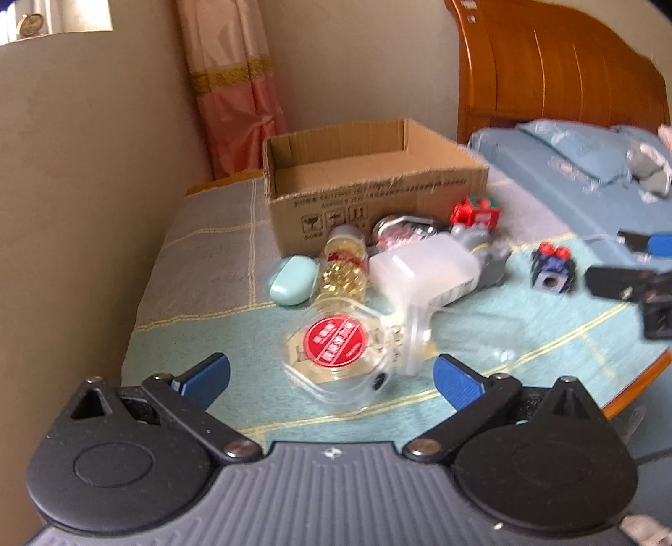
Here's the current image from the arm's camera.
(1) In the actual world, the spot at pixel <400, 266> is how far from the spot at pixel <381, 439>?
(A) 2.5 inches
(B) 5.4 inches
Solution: (B)
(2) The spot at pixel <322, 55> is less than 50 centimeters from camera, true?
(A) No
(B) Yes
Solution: (A)
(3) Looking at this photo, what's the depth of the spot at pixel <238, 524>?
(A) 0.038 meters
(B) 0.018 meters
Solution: (A)
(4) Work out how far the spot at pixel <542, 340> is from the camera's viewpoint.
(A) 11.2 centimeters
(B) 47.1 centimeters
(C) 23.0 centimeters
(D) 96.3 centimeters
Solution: (C)
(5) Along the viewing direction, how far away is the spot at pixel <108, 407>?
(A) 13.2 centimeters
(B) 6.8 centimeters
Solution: (B)
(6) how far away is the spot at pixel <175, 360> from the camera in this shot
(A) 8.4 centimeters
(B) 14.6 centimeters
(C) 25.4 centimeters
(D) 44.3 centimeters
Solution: (C)
